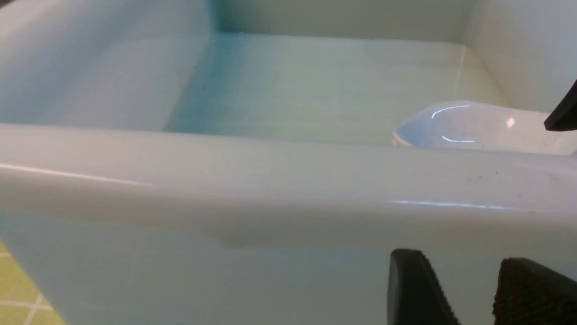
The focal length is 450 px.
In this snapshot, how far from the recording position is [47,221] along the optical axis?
0.531ft

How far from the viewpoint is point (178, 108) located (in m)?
0.412

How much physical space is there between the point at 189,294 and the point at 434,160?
4.43 inches

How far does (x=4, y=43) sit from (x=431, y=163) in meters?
0.190

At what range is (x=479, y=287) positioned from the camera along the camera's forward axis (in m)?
0.156

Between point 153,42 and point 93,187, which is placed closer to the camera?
point 93,187

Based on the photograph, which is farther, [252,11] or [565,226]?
[252,11]

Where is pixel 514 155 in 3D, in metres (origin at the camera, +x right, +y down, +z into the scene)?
(0.063, -0.002, 0.124)

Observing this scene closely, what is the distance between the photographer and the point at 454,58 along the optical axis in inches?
20.45

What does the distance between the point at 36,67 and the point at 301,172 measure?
166mm

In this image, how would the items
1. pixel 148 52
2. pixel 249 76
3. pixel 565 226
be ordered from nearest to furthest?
1. pixel 565 226
2. pixel 148 52
3. pixel 249 76

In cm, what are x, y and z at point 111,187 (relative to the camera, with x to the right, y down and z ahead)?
(-4.6, 0.6, 11.8)

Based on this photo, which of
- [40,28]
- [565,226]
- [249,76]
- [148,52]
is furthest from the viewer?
[249,76]

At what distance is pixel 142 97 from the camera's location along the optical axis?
1.120 feet

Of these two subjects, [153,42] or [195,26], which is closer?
[153,42]

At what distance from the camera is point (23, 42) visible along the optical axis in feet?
0.699

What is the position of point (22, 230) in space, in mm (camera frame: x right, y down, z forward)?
(-97, 25, 167)

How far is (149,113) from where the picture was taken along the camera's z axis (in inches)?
13.94

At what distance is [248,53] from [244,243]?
0.416 metres

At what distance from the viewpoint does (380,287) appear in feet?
0.542

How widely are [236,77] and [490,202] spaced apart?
1.258 ft

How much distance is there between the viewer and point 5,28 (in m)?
0.209

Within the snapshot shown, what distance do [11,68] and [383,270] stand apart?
0.589 feet
